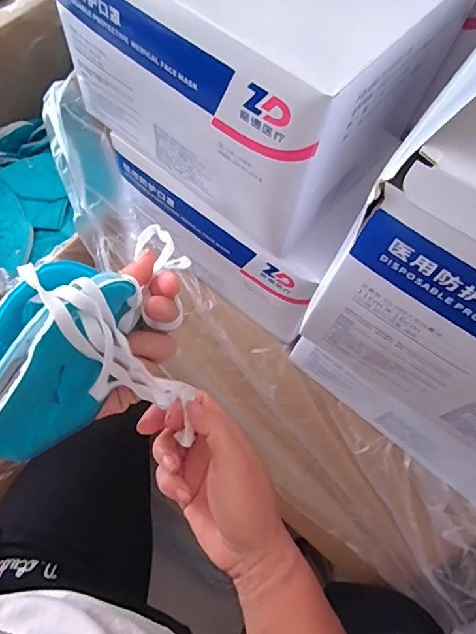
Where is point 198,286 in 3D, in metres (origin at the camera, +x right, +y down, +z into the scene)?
(-0.051, -0.038, 0.573)

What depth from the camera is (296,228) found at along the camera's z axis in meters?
0.389

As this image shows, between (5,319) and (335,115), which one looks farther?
(335,115)

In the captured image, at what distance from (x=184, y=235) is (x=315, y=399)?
0.793 ft

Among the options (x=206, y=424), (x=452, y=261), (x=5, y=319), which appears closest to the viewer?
(x=5, y=319)

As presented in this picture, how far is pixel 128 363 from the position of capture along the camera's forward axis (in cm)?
24.7

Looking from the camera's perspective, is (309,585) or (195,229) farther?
(195,229)

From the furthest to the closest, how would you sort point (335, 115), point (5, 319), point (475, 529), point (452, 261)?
point (475, 529) → point (335, 115) → point (452, 261) → point (5, 319)

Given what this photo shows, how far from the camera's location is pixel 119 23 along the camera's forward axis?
0.312m

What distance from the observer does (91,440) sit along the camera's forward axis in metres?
0.504

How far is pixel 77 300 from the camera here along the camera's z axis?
0.658ft

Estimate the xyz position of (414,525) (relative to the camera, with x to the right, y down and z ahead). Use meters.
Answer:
(0.187, 0.223, 0.539)

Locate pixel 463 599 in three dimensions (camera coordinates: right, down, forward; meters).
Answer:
(0.245, 0.307, 0.561)

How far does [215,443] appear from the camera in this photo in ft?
1.013

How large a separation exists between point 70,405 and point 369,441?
0.368 meters

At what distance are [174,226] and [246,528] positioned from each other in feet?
1.137

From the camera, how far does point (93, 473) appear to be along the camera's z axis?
0.495 m

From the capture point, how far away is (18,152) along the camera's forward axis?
0.844m

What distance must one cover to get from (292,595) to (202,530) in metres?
0.073

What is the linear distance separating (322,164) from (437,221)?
127mm

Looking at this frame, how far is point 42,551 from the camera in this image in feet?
1.512

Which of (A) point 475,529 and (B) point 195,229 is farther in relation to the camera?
(A) point 475,529

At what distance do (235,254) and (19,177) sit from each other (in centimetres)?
55.9
